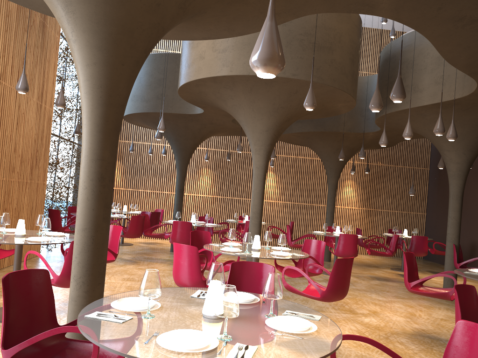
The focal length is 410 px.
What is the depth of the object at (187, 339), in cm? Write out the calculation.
Opposite edges: (157, 339), (210, 339)
True size ≈ 28.2 cm
Apparent size = 210 − 157 = 53 px
Distance from the camera = focal length × true size ÷ apparent size = 410 × 28.2 ÷ 53 = 218.2 cm
